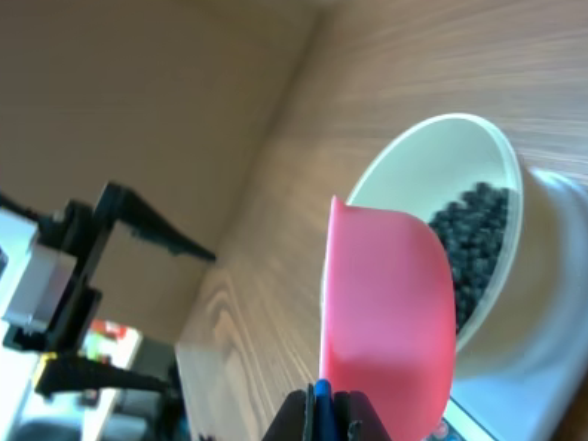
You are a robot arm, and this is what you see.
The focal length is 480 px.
Operator: Is the gripper more to the left than the pink scoop @ (x=388, y=315) is?
Robot: yes
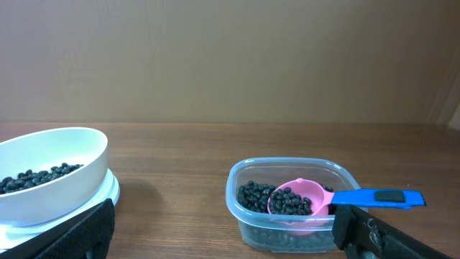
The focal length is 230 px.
Operator: Is the gripper more to the left than the bowl @ (x=39, y=150) is?
Robot: no
